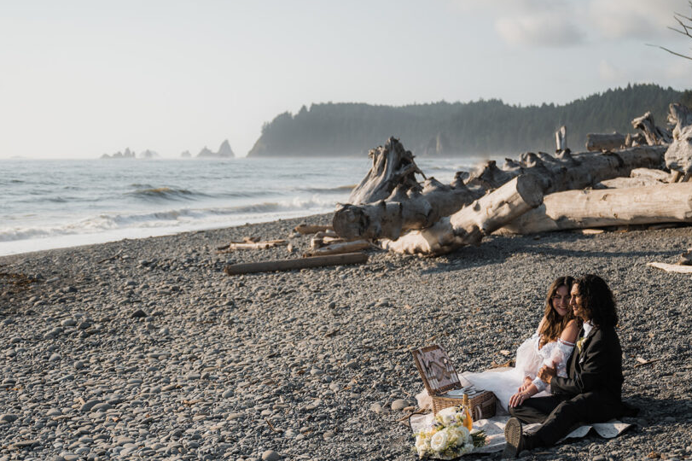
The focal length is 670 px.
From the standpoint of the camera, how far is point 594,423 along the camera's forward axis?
428cm

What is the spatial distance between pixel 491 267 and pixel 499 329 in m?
2.94

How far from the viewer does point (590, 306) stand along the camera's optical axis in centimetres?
442

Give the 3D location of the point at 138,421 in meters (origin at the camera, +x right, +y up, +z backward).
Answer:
(-1.62, -1.49, -5.25)

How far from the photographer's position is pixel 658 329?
241 inches

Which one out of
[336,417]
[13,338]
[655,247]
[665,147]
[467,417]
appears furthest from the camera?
[665,147]

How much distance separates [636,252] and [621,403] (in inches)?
209

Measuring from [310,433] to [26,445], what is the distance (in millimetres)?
2102

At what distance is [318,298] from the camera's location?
29.2ft

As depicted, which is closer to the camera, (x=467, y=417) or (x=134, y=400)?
(x=467, y=417)

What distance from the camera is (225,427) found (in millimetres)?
5009

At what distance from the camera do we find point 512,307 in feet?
23.8

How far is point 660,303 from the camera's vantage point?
680cm

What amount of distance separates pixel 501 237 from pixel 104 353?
7.16 metres

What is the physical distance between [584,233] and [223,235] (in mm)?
8667

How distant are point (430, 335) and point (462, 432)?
8.69ft

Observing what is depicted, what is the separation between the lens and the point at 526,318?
685 cm

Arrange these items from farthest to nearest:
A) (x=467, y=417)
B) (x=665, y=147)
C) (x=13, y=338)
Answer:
(x=665, y=147), (x=13, y=338), (x=467, y=417)

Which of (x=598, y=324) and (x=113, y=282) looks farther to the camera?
(x=113, y=282)

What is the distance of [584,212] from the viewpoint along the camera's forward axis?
436 inches

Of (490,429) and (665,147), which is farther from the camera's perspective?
(665,147)

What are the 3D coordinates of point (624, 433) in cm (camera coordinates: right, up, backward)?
(175, -128, -418)

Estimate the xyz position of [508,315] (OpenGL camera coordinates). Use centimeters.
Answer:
(172, -89, -700)
